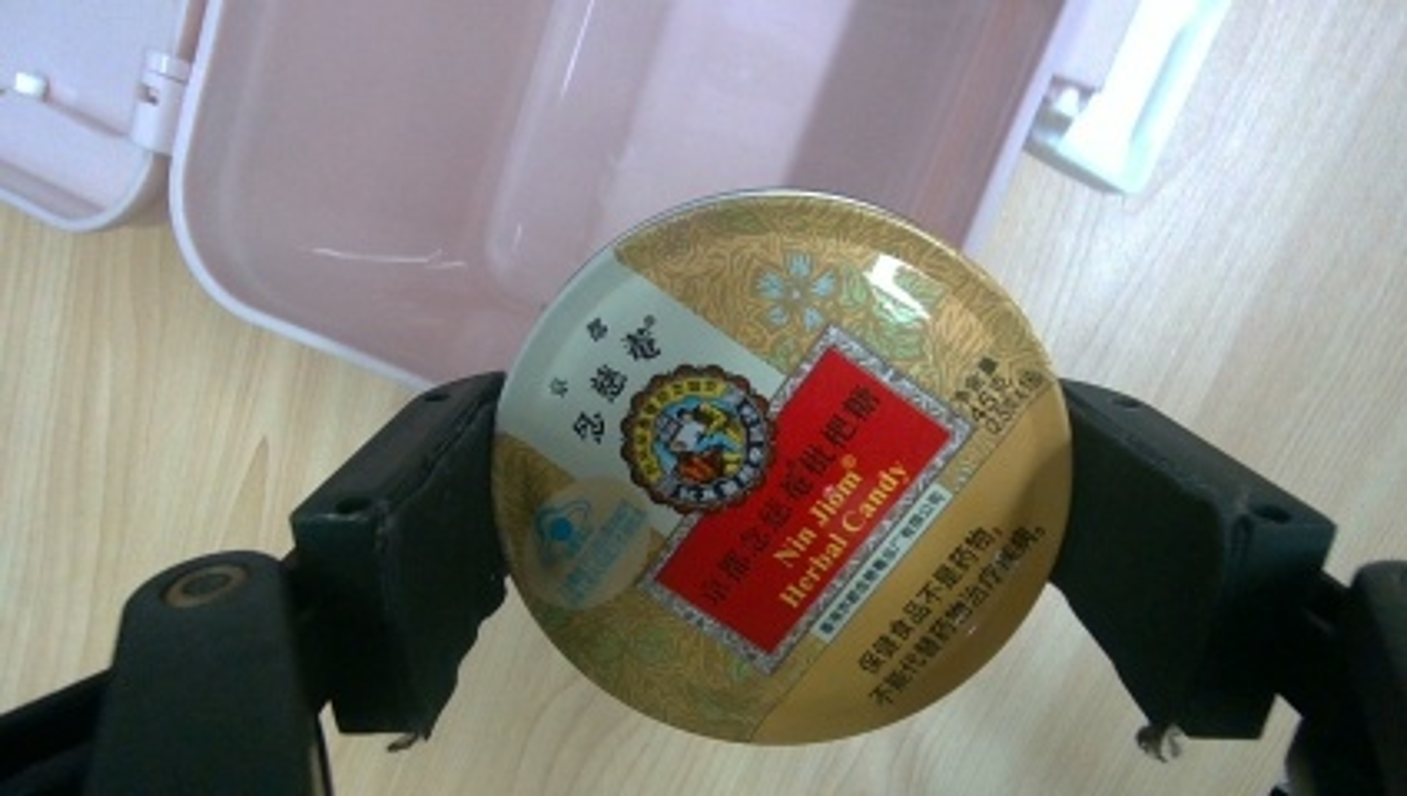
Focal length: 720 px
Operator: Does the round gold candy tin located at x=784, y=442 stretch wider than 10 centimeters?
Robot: no
